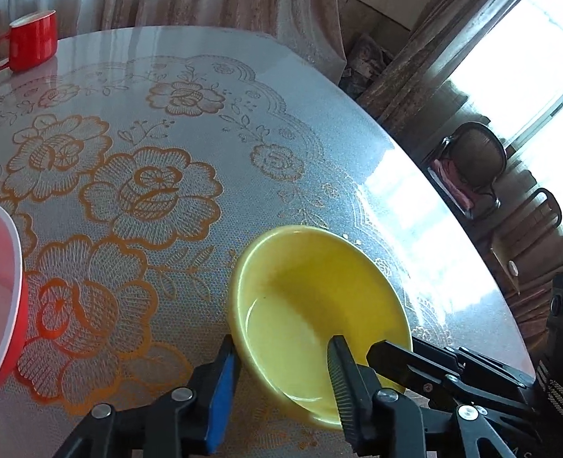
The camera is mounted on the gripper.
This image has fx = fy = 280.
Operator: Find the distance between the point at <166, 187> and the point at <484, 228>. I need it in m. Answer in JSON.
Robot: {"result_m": 2.074}
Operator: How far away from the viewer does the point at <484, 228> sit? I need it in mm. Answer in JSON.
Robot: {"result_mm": 1593}
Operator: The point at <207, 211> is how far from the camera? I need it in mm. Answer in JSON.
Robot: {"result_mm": 207}
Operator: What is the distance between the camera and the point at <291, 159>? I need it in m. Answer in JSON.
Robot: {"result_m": 0.285}
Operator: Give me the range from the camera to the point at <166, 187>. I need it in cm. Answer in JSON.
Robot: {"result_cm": 20.5}
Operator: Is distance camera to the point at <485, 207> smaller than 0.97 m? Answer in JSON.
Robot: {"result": false}
